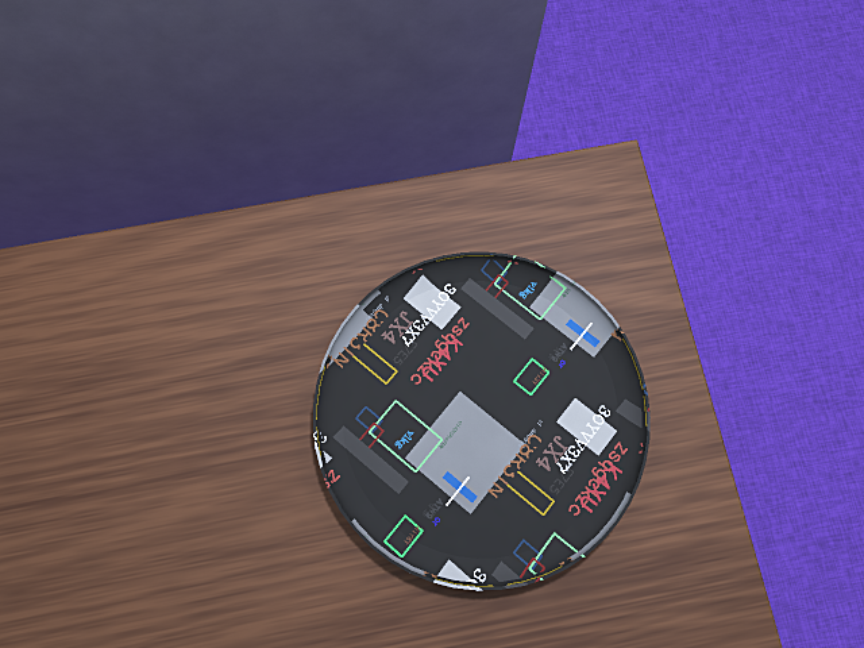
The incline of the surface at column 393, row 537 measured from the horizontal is 23°.
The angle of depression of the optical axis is 76°.
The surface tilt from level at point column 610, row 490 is 23°.
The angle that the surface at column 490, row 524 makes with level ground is 0°.
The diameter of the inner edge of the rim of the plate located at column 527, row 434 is 26 cm.
